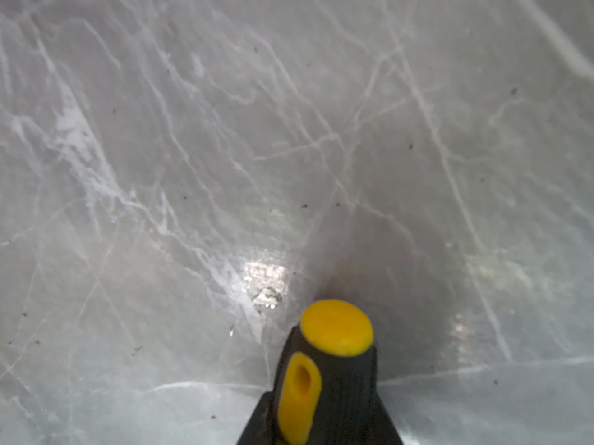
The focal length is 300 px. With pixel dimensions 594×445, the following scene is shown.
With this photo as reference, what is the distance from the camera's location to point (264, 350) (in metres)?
0.096

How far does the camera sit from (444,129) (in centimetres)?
7.0

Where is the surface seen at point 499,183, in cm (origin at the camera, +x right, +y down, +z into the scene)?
(4.9, -0.9, 6.9)

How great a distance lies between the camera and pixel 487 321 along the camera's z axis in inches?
3.07

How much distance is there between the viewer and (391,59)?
6.9 centimetres

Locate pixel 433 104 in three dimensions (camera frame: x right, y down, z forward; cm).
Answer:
(3.2, -2.5, 6.9)

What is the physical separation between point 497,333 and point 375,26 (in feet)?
0.261

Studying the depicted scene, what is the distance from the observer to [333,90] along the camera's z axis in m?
0.073

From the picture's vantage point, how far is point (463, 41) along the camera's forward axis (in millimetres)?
65

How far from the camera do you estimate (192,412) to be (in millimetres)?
110

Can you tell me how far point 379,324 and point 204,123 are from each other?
71mm

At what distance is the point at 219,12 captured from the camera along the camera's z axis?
7.5 centimetres

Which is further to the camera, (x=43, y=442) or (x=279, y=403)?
(x=43, y=442)

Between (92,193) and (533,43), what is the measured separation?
0.119 meters

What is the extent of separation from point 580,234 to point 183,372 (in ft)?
0.401

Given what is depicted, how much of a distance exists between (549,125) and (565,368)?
0.061 metres

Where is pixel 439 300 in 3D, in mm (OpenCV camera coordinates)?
(39, 20, 80)

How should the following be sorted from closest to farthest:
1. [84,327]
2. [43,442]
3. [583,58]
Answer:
[583,58] → [84,327] → [43,442]

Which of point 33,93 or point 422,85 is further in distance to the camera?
point 33,93

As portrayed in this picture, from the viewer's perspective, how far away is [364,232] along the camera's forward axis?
0.080 metres

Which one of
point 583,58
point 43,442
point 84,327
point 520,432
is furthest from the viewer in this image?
point 43,442

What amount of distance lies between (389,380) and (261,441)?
0.041 m

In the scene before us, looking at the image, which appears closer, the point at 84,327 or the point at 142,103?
the point at 142,103
